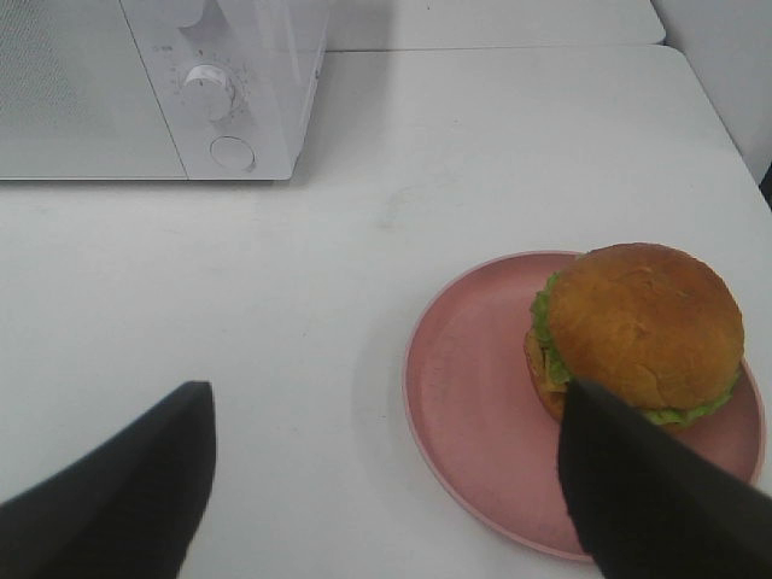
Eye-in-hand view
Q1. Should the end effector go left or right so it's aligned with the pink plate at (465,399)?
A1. Should be right.

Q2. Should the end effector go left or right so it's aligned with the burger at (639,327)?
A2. Should be right.

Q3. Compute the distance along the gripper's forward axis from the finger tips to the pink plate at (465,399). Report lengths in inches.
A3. 9.0 inches more.

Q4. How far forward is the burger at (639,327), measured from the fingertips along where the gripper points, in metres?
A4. Approx. 0.172 metres.

